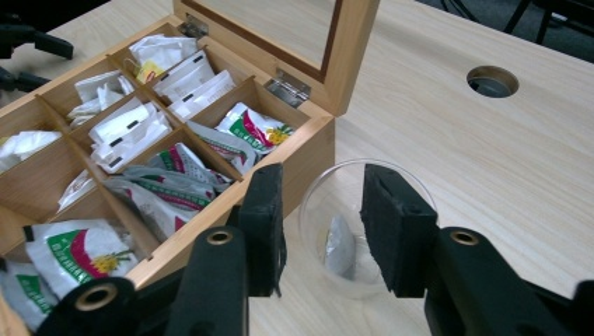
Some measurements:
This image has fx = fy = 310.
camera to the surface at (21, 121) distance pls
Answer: 10.6 inches
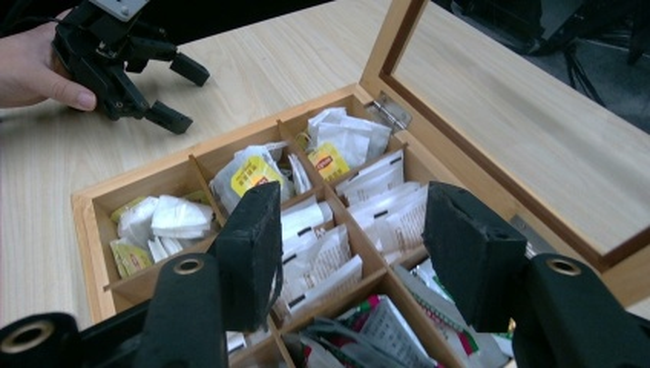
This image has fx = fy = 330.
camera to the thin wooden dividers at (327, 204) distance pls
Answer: 9.0 inches
